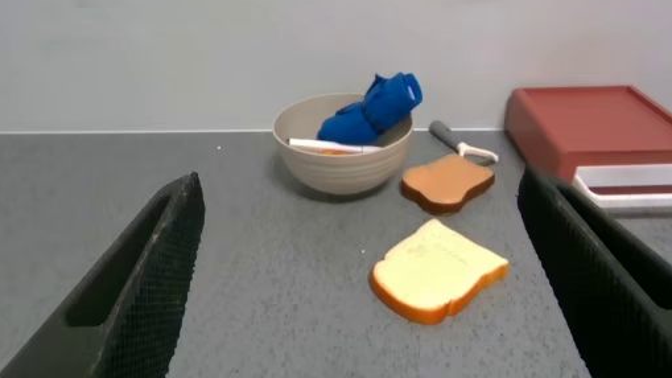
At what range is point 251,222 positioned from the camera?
57.7 cm

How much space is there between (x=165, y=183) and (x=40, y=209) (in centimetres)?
18.3

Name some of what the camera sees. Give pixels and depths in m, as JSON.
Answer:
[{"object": "white bread slice", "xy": [438, 272], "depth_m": 0.463}]

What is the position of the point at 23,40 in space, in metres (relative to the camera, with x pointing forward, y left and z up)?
(0.739, 0.550, 0.261)

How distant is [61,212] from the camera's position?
0.613m

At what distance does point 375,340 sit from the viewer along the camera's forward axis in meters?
0.418

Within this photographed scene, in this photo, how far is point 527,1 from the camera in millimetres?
656

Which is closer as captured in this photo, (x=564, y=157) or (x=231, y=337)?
(x=231, y=337)

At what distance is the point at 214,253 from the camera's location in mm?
530

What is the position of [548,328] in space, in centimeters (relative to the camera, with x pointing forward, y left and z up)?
(42.2, -21.2, -13.9)

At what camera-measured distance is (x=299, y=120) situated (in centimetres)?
65.8

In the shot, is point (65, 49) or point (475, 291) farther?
point (65, 49)

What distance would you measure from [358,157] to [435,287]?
0.179 meters

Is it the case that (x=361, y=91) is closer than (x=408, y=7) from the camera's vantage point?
No

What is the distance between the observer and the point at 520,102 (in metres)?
0.689

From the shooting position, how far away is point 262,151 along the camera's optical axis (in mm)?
739

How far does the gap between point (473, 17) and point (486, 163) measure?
227 millimetres

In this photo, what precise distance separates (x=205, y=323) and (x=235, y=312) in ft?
0.107
